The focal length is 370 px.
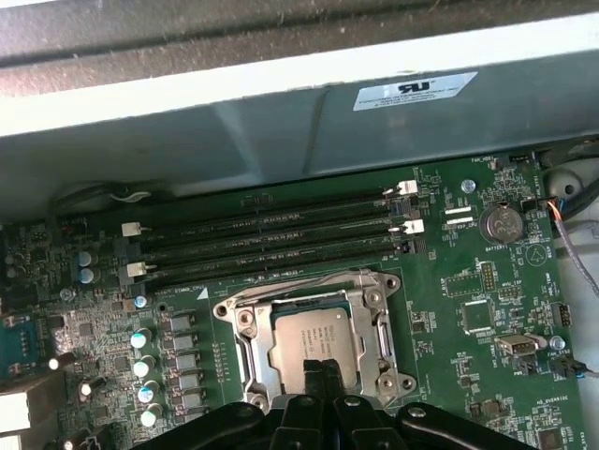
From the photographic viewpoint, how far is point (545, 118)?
0.513 feet

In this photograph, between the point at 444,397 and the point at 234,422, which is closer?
the point at 234,422

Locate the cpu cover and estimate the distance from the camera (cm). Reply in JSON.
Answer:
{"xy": [386, 338], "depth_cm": 19.6}

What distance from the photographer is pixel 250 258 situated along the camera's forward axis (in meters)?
0.201

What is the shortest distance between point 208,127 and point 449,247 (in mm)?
151

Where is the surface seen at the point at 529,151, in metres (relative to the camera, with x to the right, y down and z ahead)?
(0.129, -0.044, 0.207)

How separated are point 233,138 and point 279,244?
8.7cm

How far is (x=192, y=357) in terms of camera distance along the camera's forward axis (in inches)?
7.62

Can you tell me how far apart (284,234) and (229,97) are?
14.7cm

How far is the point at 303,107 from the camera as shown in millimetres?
100

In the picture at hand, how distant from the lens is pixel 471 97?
11.1 cm

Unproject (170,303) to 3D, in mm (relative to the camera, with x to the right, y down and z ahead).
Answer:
(-70, 40, 201)

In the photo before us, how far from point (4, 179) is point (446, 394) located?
8.97 inches

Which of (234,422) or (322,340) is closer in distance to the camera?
(234,422)

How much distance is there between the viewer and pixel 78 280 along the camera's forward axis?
0.201 meters

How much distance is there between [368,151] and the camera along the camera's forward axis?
0.540 feet

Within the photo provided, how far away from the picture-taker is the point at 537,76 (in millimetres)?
103

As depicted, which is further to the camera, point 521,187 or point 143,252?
point 521,187
